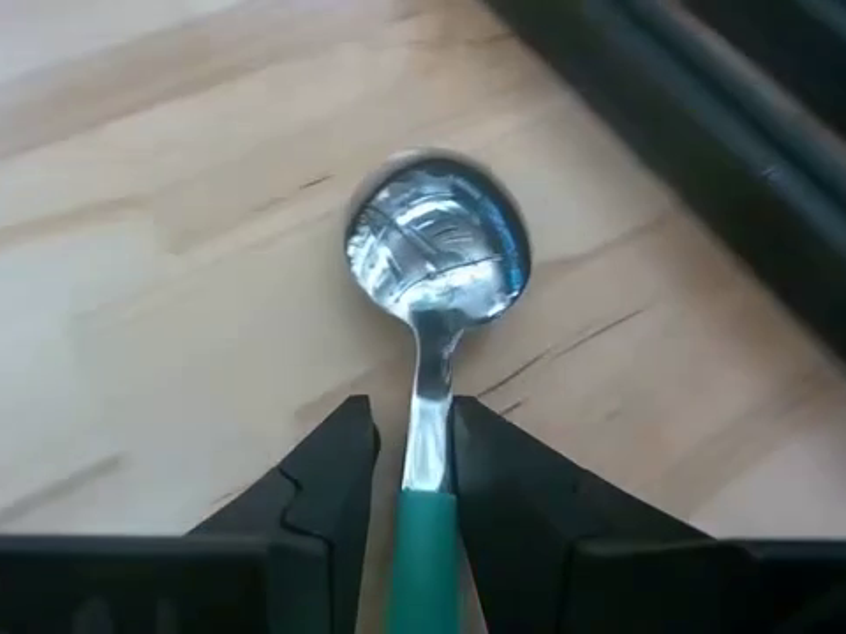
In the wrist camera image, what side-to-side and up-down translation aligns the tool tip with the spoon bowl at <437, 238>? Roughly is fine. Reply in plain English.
Aiming the tool tip at the spoon bowl at <437, 238> without moving forward requires 6 mm to the right and 32 mm up.
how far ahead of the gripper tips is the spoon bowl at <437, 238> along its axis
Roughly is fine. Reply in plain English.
In the pointing direction, the distance still to close between the jaws and the spoon bowl at <437, 238> is 10 mm.
